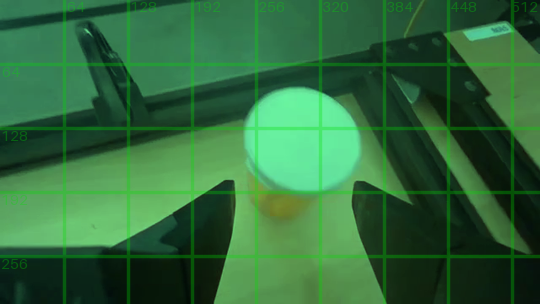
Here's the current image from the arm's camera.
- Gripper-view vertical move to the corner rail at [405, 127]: up
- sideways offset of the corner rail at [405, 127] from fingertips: right by 3 inches
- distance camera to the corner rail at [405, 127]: 7 inches
